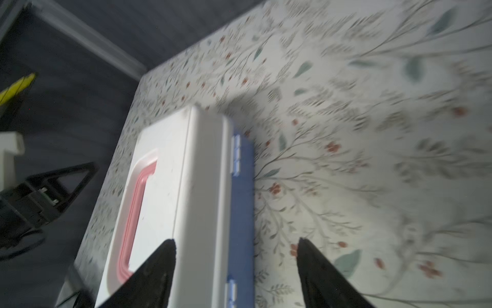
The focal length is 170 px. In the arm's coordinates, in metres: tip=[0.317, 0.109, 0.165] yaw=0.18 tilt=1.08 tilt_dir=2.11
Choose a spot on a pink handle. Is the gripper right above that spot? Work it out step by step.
Pink handle: pixel (151, 168)
Going straight down, the gripper lands at: (302, 249)
Gap right in the image ~ -0.152 m
Gap up in the image ~ 0.091 m
Image right, in the arm's axes = (cos(yaw), sin(yaw)) = (cos(0.18), sin(0.18)) = (0.984, 0.179)
Image up, in the arm's axes = (-sin(yaw), cos(yaw)) = (-0.179, 0.984)
Move = gap right * image right + gap up * image up = -0.152 * (0.984, 0.179) + 0.091 * (-0.179, 0.984) = (-0.166, 0.062) m
New position = tip + move = (0.317, 0.109) + (-0.166, 0.062) = (0.151, 0.171) m
Distance to move = sqrt((-0.166)**2 + 0.062**2) = 0.177 m
Lined up (within 0.02 m)? 0.177 >= 0.02, so no
